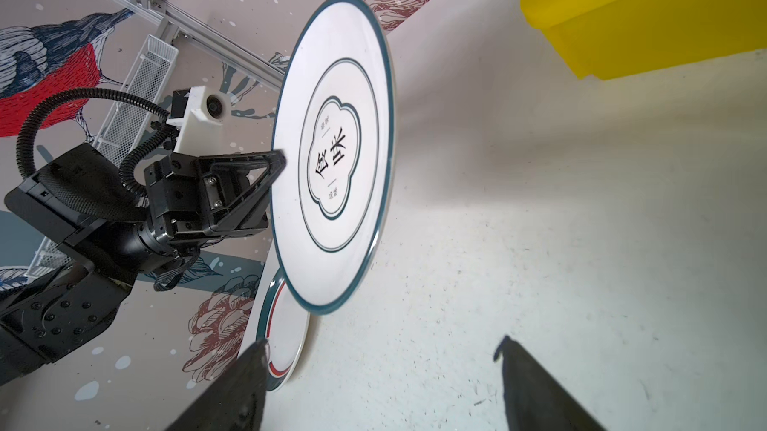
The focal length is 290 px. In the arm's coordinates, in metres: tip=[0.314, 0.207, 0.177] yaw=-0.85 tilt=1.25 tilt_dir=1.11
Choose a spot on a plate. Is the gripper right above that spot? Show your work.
Plate: pixel (333, 130)
Where the gripper would land: (578, 375)
Error right in the picture ≈ -0.042 m
Error up in the picture ≈ 0.126 m
Picture right, in the arm's axes = (cos(yaw), sin(yaw)) = (cos(-0.85), sin(-0.85)) = (0.660, -0.751)
Picture up, in the arm's axes = (-sin(yaw), cos(yaw)) = (0.751, 0.660)
Move = error right × picture right + error up × picture up = -0.042 × (0.660, -0.751) + 0.126 × (0.751, 0.660) = (0.067, 0.115) m
New position = tip + move = (0.314, 0.207) + (0.067, 0.115) = (0.381, 0.322) m
Distance to move = √(0.067² + 0.115²) = 0.133 m
Lined up (within 0.02 m)? 0.133 ≥ 0.02, so no
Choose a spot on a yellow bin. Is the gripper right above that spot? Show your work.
Yellow bin: pixel (632, 10)
Where the gripper would land: (578, 375)
Error right in the picture ≈ 0.113 m
Error up in the picture ≈ 0.155 m
Picture right, in the arm's axes = (cos(yaw), sin(yaw)) = (cos(-0.85), sin(-0.85)) = (0.660, -0.751)
Picture up, in the arm's axes = (-sin(yaw), cos(yaw)) = (0.751, 0.660)
Move = error right × picture right + error up × picture up = 0.113 × (0.660, -0.751) + 0.155 × (0.751, 0.660) = (0.191, 0.017) m
New position = tip + move = (0.314, 0.207) + (0.191, 0.017) = (0.505, 0.224) m
Distance to move = √(0.191² + 0.017²) = 0.192 m
Lined up (within 0.02 m)? 0.192 ≥ 0.02, so no
